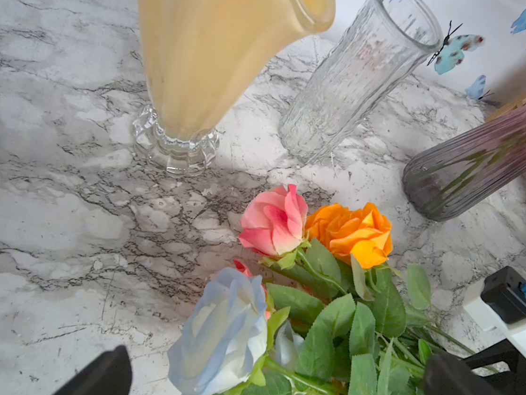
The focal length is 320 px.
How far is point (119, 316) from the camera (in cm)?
26.1
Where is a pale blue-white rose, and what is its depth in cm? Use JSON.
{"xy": [222, 342], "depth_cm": 17.8}
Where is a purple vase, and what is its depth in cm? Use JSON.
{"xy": [456, 173], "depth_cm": 40.8}
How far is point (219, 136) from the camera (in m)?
0.369
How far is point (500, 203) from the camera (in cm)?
57.9
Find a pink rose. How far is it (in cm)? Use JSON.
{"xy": [273, 220], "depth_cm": 25.8}
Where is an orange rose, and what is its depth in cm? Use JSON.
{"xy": [355, 234], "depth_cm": 28.4}
